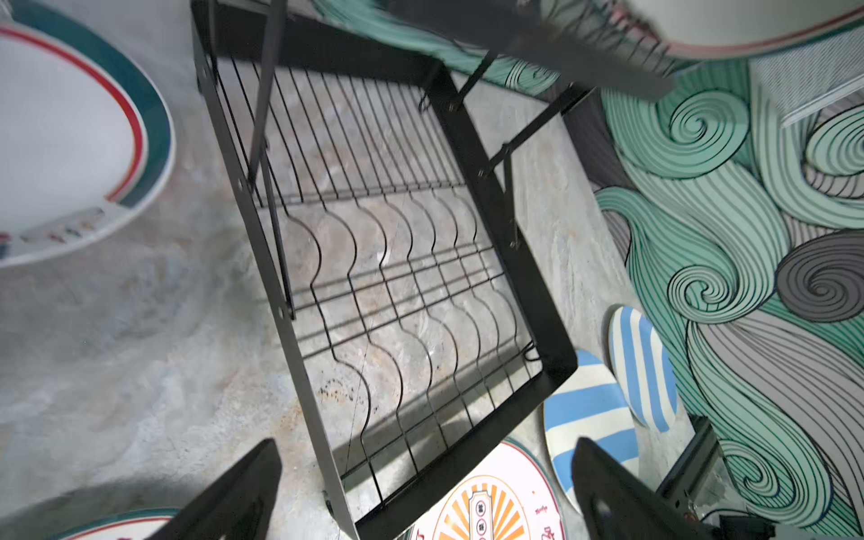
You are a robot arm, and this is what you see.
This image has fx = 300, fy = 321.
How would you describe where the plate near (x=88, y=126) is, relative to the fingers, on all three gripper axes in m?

Left: 0.254 m, up: 0.080 m, forward: 0.188 m

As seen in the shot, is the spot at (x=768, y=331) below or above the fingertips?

Above

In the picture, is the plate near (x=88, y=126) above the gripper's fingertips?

Yes

